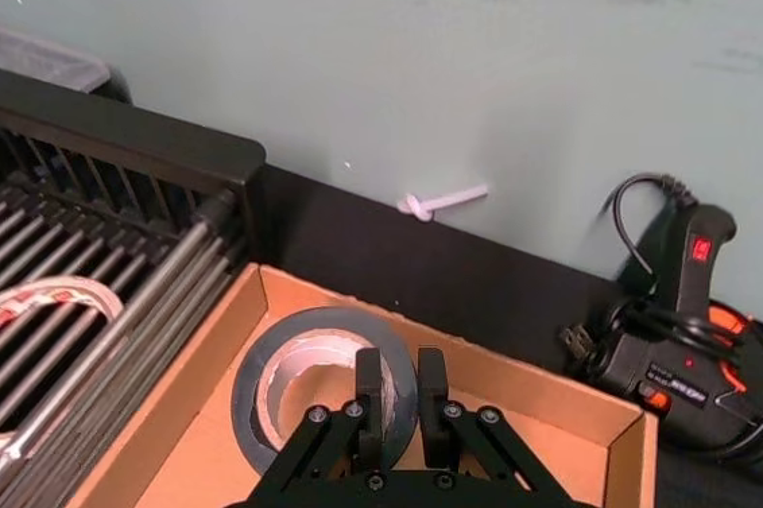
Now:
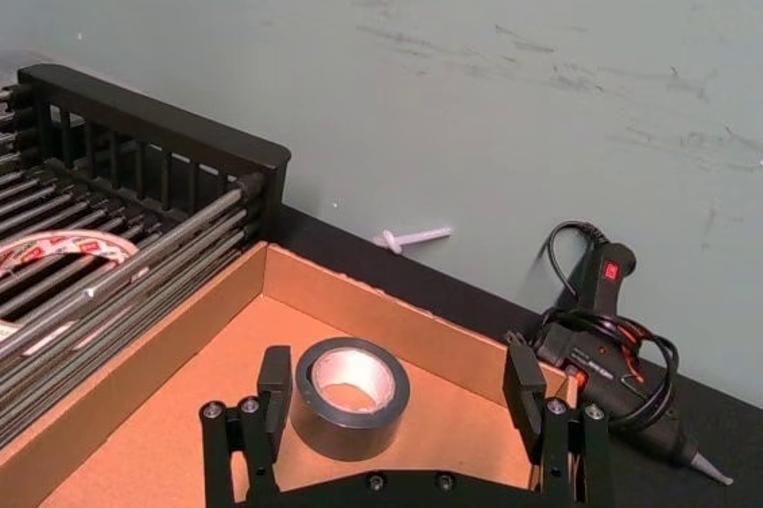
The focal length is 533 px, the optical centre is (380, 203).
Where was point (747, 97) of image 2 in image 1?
out of view
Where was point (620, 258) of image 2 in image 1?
[715, 228]
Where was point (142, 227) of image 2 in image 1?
[124, 248]
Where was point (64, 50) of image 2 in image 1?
[9, 17]
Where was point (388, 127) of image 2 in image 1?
[391, 75]
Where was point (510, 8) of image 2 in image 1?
out of view
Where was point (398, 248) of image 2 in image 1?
[425, 215]
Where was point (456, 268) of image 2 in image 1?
[499, 230]
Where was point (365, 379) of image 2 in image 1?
hidden
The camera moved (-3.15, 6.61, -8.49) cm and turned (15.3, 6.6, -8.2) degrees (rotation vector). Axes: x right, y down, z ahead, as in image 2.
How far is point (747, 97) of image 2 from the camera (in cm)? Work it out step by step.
Match in image 1: out of view, so can't triangulate
Estimated depth ≈ 29.8 cm
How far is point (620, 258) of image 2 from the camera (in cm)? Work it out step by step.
Match in image 1: (715, 228)
Lens distortion: small
With the camera's turn undone = (715, 228) rotated by (-15.3, -6.6, 8.2) degrees = (635, 414)
Shift in y = 414 − 258 = 156 px
Pixels from centre = 414 − 203 = 211 px
Depth = (focal length × move down − pixels from centre × move ahead) ÷ shift = (533 × 6.61 − 211 × (-8.49)) ÷ 156 = (3523.13 − (-1791.39)) ÷ 156 = 5314.52 ÷ 156 = 34.1 cm
